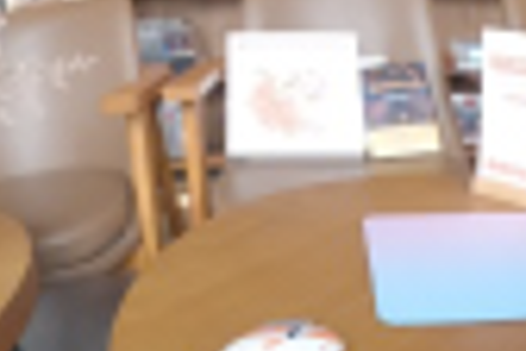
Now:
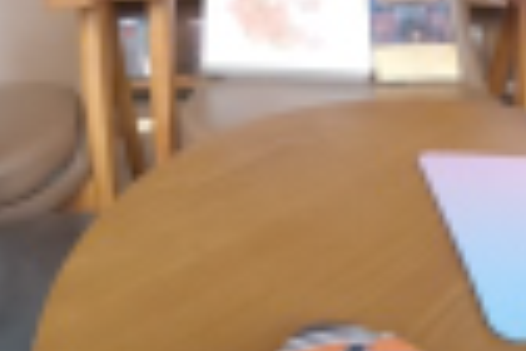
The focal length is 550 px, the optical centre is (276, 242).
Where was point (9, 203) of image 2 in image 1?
[78, 263]
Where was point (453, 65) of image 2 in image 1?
[435, 141]
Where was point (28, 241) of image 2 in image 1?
[85, 301]
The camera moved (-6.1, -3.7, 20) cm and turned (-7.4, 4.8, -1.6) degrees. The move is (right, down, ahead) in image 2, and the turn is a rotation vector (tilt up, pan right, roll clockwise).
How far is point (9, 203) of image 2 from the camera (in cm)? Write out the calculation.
In image 1: (78, 263)
Lens distortion: too large to triangulate
Depth: about 67.7 cm
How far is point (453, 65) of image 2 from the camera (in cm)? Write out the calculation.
In image 1: (435, 141)
Lens distortion: too large to triangulate
Depth: about 88.9 cm
